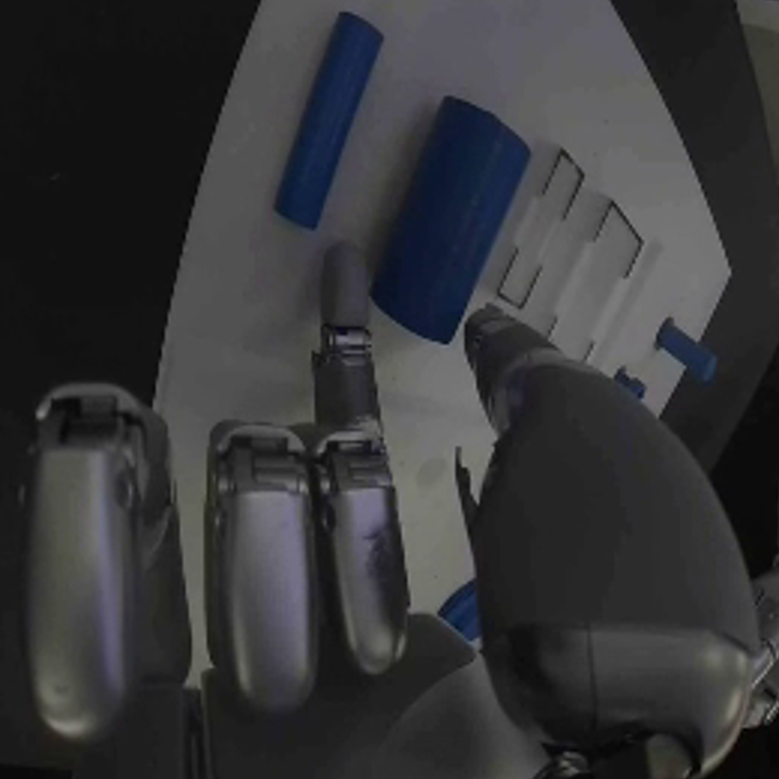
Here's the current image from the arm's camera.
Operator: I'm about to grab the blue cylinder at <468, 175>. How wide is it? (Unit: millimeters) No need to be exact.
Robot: around 29 mm
